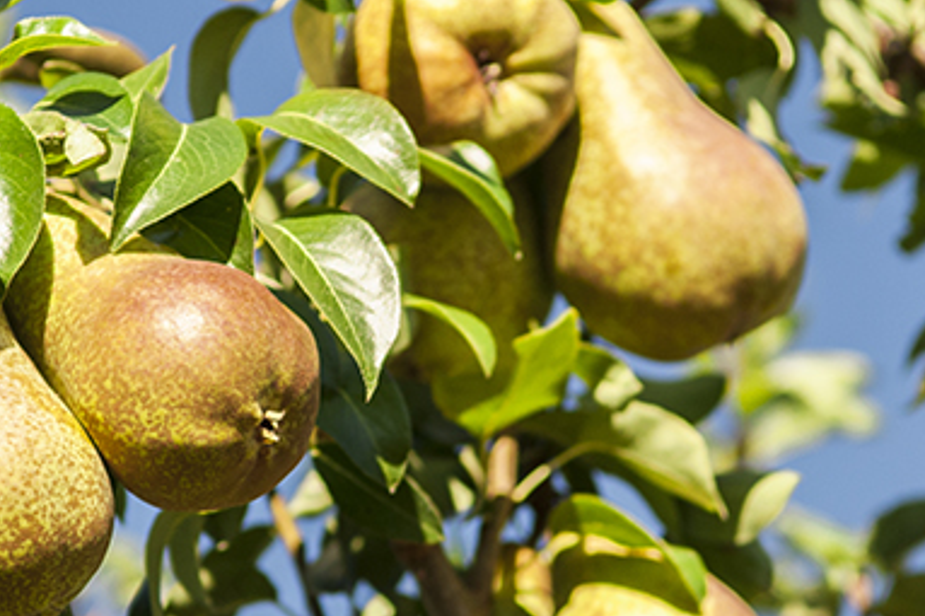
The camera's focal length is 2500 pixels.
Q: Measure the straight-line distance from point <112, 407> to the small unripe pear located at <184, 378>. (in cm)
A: 2.3 centimeters
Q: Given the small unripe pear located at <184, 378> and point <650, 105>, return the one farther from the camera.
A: point <650, 105>
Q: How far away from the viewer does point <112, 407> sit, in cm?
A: 63.8 centimeters
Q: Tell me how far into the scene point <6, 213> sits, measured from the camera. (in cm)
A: 63.4 centimeters
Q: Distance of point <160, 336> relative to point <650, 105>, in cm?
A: 30.0 centimeters
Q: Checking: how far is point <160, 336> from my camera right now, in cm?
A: 63.3 centimeters
